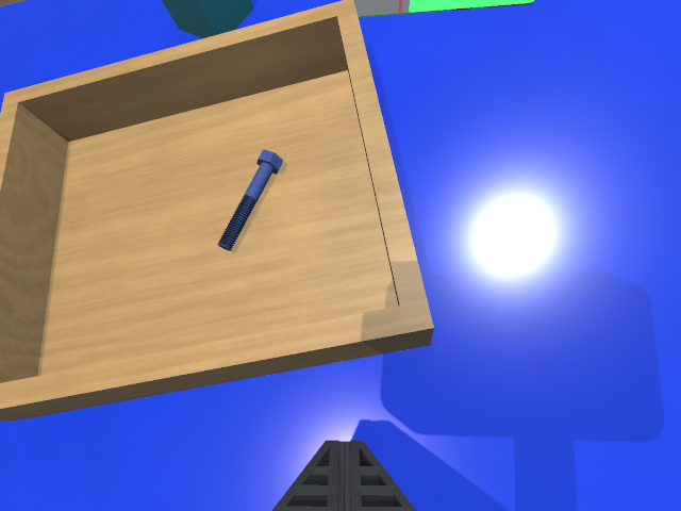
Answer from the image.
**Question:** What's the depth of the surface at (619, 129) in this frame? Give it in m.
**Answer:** 0.156 metres

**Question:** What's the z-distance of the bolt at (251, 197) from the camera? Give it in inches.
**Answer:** 6.4 inches

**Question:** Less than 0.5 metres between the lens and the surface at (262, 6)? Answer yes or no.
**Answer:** Yes

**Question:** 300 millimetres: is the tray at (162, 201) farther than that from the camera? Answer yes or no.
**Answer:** No

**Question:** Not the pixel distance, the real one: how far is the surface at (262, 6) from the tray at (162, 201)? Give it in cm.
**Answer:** 12.2 centimetres

